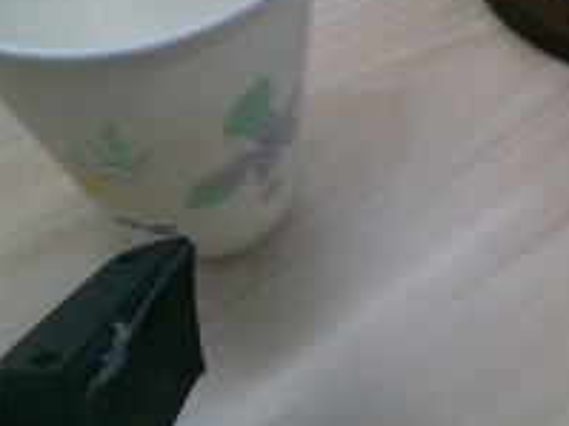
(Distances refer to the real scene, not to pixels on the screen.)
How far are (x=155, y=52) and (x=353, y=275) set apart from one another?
0.083m

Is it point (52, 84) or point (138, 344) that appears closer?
point (138, 344)

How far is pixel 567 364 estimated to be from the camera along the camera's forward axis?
0.142m

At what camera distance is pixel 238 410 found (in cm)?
14.2

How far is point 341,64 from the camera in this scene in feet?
0.646

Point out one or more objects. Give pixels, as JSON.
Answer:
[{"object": "cup", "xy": [121, 47]}]

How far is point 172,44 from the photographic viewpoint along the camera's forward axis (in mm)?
95

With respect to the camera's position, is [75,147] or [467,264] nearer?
[75,147]

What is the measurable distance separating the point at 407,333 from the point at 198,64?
0.084m

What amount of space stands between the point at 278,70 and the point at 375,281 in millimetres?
65

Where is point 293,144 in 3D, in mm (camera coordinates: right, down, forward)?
(2, -15, 142)

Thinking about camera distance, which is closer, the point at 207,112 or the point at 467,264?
the point at 207,112

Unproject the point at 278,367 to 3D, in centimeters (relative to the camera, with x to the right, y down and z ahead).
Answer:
(-0.1, 3.6, 14.7)

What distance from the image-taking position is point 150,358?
0.266 ft

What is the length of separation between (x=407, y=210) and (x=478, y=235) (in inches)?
0.81

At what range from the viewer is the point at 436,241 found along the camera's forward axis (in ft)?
0.530

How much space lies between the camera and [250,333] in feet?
0.498

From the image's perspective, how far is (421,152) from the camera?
17.7 cm
